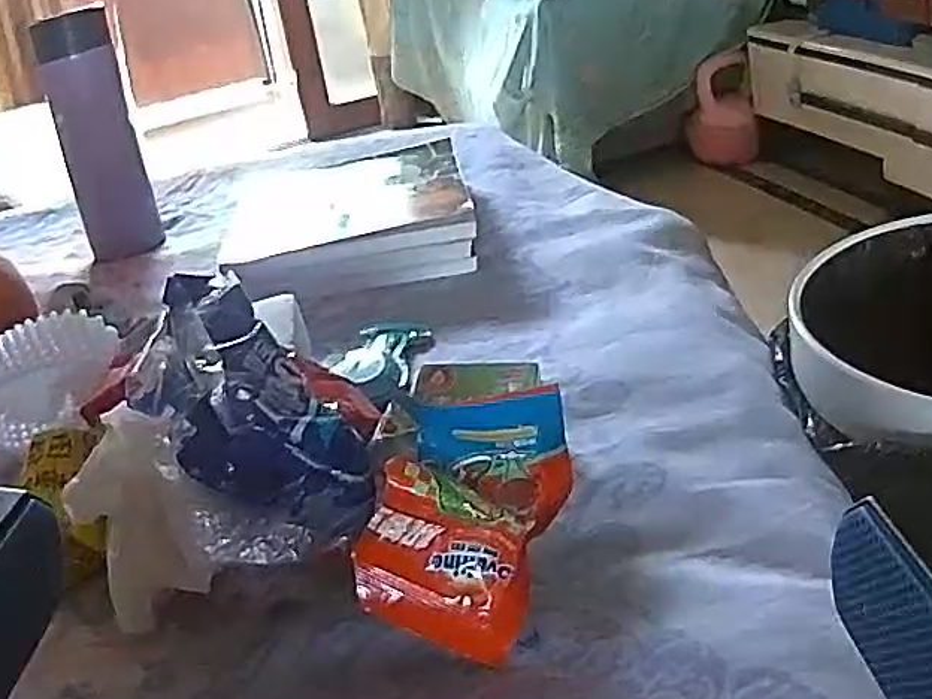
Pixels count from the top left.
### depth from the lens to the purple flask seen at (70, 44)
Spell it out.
sixty-three centimetres

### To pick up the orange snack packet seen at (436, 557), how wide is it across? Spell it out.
five centimetres

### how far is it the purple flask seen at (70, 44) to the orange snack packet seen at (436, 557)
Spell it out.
fifty-two centimetres

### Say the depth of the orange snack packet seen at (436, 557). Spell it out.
twenty-five centimetres

